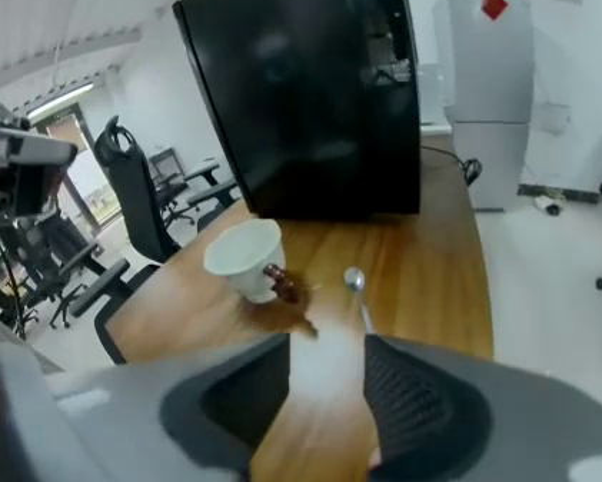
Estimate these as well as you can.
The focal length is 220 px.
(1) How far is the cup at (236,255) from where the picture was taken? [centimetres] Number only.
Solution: 30.7
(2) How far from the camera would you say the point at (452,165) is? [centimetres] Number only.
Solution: 46.1
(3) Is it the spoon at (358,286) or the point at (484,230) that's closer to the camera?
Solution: spoon at (358,286)
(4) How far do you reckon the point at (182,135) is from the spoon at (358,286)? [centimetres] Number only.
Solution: 355.8
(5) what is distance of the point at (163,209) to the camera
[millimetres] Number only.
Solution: 2417
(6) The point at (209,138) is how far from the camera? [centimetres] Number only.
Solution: 268.2
